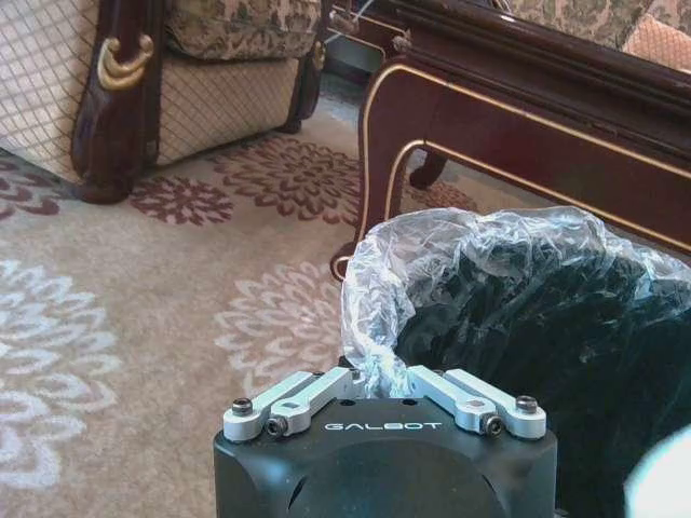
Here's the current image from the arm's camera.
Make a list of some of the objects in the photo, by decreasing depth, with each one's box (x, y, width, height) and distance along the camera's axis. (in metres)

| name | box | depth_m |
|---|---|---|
| floral seat cushion | [166, 0, 155, 60] | 0.820 |
| beige upholstered sofa | [0, 0, 330, 203] | 0.706 |
| dark wooden coffee table | [331, 0, 360, 278] | 0.602 |

